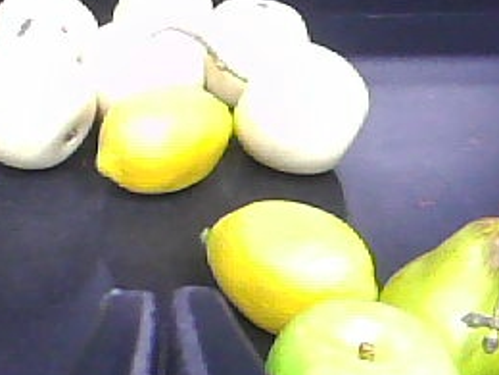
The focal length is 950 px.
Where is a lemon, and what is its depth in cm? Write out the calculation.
Location: (283, 254)
Edge pixels: (217, 283), (357, 235)
Apparent span = sqrt((357 - 217)^2 + (283 - 235)^2) = 148 px
Real span: about 7.3 cm
Distance from the camera = focal length * real span / apparent span = 950 * 7.3 / 148 = 46.9 cm
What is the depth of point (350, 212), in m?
0.576
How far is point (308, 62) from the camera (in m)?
0.586
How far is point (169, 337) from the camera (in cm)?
10.8
